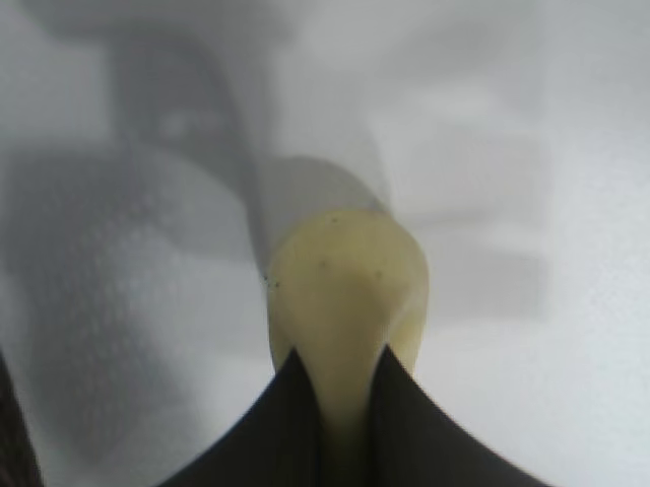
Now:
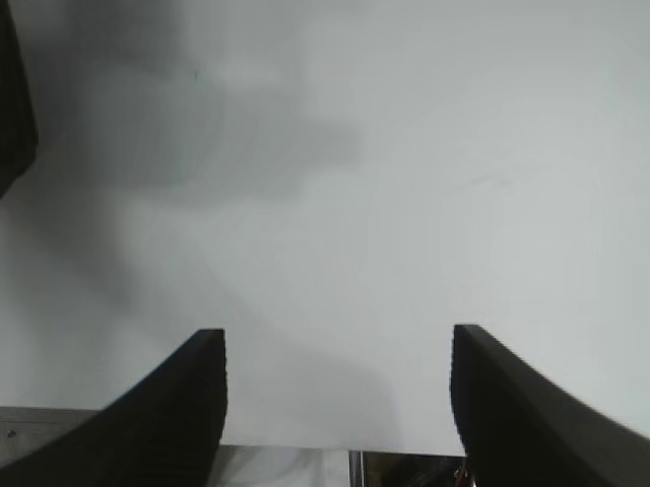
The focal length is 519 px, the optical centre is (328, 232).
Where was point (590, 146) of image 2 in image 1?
out of view
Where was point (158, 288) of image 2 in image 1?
out of view
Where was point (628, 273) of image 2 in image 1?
out of view
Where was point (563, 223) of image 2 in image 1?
out of view
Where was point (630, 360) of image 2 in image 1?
out of view
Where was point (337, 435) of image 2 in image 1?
out of view
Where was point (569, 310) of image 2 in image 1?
out of view
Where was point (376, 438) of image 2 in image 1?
out of view
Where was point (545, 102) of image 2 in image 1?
out of view
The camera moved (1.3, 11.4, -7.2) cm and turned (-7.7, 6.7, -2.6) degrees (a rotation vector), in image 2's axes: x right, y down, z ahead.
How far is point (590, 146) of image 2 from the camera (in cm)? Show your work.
In image 1: out of view, so can't triangulate
Depth by eye ≈ 27.6 cm
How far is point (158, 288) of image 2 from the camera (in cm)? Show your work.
In image 1: out of view, so can't triangulate
Depth by eye ≈ 31.8 cm
